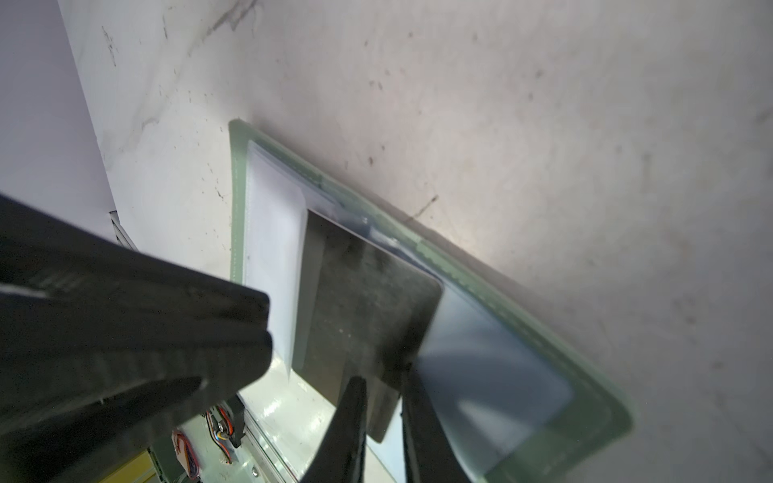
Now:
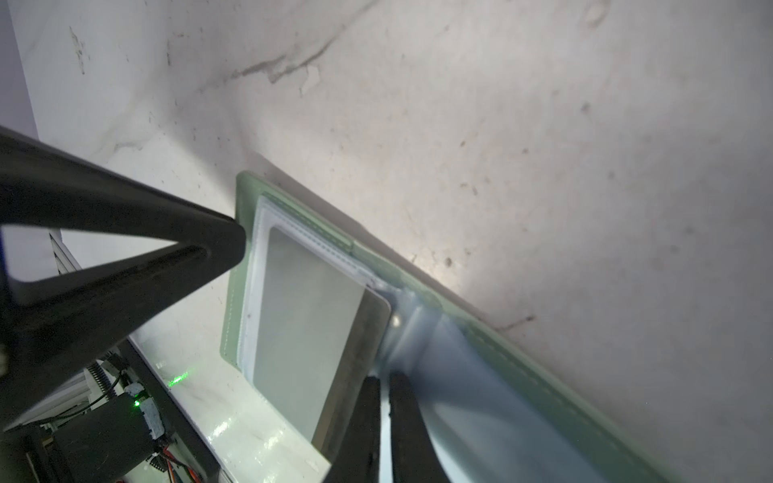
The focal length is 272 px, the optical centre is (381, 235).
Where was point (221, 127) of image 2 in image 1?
[206, 83]
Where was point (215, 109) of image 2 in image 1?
[200, 68]
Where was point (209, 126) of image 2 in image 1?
[198, 85]
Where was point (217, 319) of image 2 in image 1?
[224, 266]
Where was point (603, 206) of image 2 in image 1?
[472, 70]
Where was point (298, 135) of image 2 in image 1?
[256, 73]
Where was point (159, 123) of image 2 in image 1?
[166, 94]
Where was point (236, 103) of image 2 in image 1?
[212, 58]
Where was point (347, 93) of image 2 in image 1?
[283, 22]
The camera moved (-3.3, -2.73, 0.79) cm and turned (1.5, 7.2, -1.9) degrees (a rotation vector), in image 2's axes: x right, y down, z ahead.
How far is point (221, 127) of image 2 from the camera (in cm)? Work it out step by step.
Same point in image 1: (206, 83)
Lens distortion: small, but non-square pixels can throw off triangulation
Depth by eye ≈ 12.0 cm
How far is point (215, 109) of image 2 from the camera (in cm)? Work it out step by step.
Same point in image 1: (200, 68)
Lens distortion: small, but non-square pixels can throw off triangulation
Depth by eye ≈ 11.9 cm
